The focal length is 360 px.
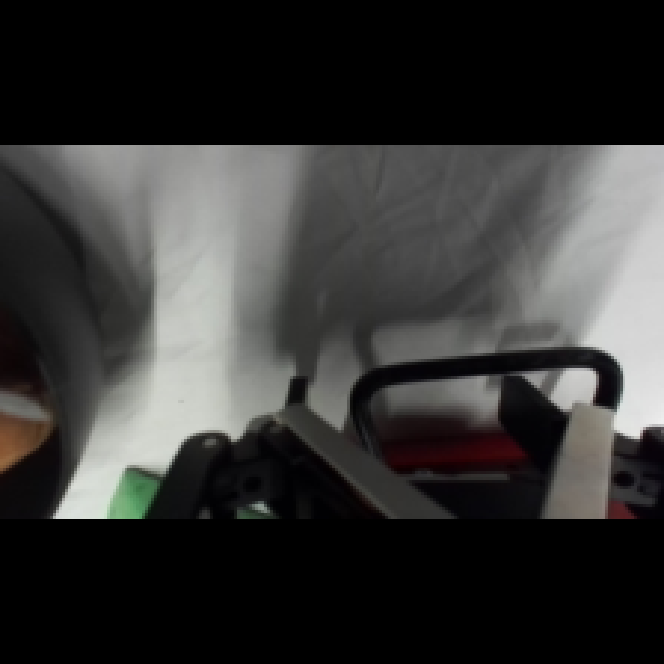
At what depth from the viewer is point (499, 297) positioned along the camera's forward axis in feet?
0.500

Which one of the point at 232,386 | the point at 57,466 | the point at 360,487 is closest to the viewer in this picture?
the point at 360,487

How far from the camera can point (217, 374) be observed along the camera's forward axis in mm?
164

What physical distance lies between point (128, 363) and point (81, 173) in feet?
0.254

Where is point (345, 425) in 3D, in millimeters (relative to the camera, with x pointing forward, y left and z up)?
(180, -6, -45)

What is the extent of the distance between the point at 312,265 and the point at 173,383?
0.282ft

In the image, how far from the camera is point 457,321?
0.514 feet

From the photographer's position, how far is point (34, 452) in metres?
0.128

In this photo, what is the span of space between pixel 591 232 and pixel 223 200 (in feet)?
0.468

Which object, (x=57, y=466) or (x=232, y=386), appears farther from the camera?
(x=232, y=386)

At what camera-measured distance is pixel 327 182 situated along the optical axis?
130 mm

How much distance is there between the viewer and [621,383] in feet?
0.447

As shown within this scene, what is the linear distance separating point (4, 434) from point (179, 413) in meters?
0.070

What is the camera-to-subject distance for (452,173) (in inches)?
5.12

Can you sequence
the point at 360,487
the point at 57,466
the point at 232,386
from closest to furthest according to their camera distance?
the point at 360,487 < the point at 57,466 < the point at 232,386

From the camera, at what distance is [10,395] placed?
0.110m

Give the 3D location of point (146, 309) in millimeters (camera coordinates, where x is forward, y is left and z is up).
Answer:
(149, 78, 11)

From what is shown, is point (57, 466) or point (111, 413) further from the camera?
point (111, 413)

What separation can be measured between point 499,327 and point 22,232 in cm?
16.9

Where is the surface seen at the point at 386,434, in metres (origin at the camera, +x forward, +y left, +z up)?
(0.184, -0.027, -0.050)

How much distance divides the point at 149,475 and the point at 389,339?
146 mm

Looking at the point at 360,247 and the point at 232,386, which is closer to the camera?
the point at 360,247

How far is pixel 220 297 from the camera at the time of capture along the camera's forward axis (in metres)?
0.148
